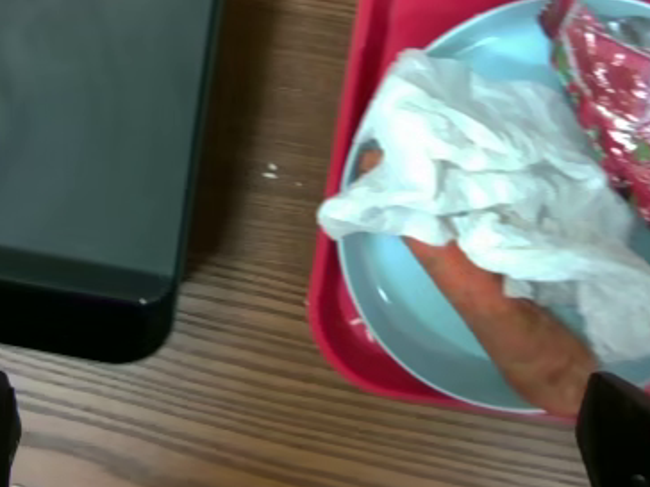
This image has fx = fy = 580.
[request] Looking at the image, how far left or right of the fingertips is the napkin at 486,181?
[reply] right 7.0 centimeters
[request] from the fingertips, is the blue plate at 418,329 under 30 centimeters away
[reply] yes
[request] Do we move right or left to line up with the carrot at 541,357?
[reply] right
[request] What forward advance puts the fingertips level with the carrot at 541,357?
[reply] 11.7 centimeters
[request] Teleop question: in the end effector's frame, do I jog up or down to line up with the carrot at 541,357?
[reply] down
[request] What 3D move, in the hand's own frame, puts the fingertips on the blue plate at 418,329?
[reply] right 5.5 centimeters, down 10.2 centimeters and forward 14.6 centimeters
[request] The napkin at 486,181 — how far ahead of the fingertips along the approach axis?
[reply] 12.9 centimeters
